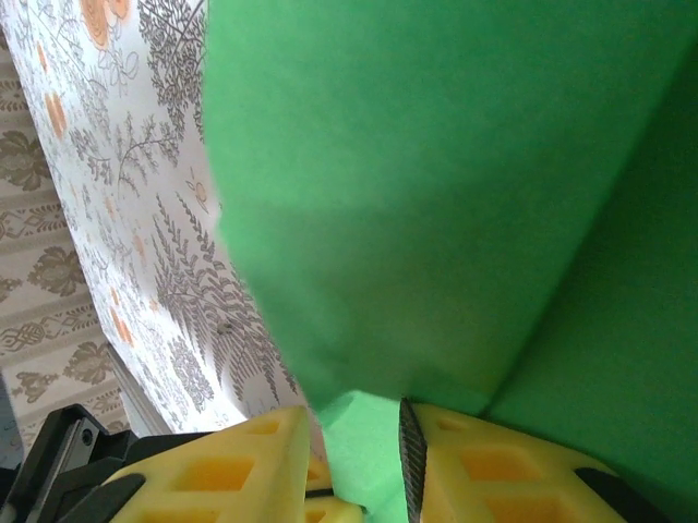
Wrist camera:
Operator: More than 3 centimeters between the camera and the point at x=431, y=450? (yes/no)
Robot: yes
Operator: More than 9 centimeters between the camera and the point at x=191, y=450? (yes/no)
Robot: no
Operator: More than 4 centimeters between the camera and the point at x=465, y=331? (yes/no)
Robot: yes
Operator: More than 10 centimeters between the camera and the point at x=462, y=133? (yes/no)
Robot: no
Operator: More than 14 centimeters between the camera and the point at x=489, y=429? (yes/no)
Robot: no
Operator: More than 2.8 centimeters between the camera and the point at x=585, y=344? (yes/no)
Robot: yes
